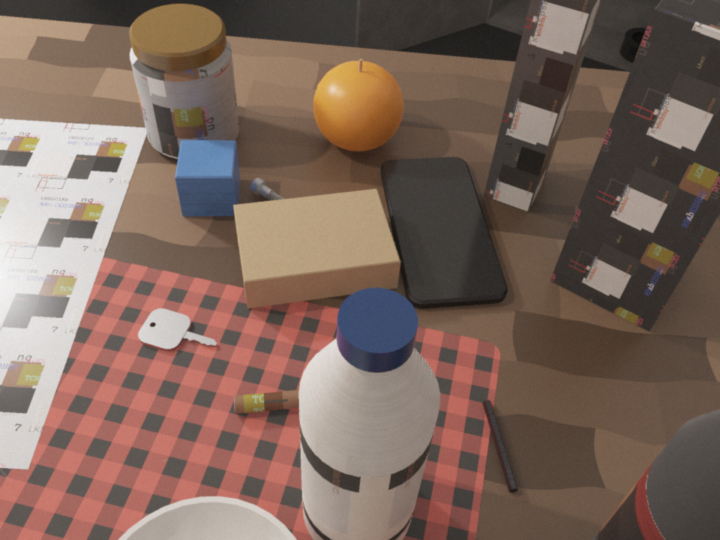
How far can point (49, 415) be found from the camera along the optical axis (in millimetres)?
431

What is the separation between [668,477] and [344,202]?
298mm

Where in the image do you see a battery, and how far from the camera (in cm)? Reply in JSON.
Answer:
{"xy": [266, 401], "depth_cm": 43.3}

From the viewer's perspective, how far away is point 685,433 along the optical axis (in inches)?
11.01

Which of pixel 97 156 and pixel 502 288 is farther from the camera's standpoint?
pixel 97 156

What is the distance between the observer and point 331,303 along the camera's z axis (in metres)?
0.494

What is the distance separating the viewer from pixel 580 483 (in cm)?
42.0

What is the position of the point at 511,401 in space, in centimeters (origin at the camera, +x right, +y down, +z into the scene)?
(9.3, 8.1, 45.2)

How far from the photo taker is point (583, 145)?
2.012 feet

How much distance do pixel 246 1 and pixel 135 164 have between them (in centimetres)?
179.2

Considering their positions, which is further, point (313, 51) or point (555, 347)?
point (313, 51)

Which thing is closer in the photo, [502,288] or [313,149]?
[502,288]

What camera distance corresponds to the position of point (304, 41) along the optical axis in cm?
208.4

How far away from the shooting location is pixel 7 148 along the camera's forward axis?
578 mm

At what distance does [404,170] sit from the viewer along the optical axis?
1.872 ft

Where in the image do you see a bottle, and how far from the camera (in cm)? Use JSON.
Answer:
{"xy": [366, 421], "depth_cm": 28.6}

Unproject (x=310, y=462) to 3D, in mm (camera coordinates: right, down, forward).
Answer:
(-22, 85, 325)

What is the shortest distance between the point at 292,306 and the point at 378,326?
8.93 inches

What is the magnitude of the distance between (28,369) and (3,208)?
14.8 centimetres
